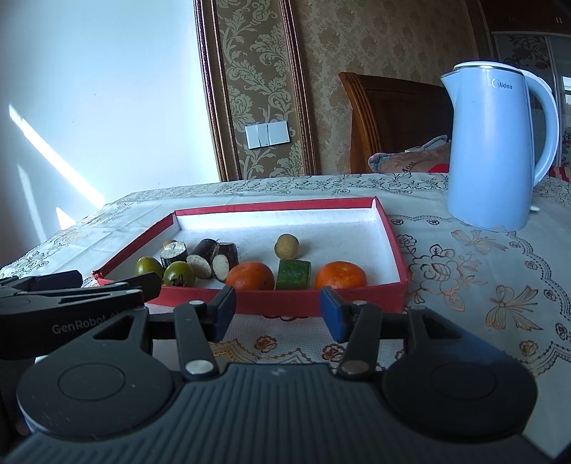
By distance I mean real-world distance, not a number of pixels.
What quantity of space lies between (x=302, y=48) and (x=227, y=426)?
125.4 centimetres

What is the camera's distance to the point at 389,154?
45.41 inches

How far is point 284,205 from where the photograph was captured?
37.7cm

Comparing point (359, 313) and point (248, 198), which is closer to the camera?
point (359, 313)

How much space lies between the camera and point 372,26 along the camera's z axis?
110.3 cm

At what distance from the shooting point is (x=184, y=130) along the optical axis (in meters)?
0.911

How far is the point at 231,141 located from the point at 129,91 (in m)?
0.458

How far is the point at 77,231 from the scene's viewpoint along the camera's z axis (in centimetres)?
53.0

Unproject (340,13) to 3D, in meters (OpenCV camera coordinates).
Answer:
(0.325, -1.085, 1.010)

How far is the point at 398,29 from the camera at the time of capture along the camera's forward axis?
1.177m

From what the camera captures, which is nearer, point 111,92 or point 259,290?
point 259,290

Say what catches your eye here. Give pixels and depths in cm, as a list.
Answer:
- red-rimmed tray [286, 303]: 20.4 cm
- green cucumber chunk [293, 274]: 22.3 cm
- patterned tablecloth [464, 271]: 21.9 cm
- light blue electric kettle [496, 150]: 25.1 cm

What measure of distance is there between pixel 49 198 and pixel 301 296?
3.597ft

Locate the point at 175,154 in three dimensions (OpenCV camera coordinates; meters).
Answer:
(-0.386, -0.272, 0.934)

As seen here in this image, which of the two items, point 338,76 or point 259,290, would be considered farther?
point 338,76

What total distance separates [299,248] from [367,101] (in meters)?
1.069

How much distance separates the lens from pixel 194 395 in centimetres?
4.6

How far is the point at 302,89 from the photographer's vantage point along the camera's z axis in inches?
39.64
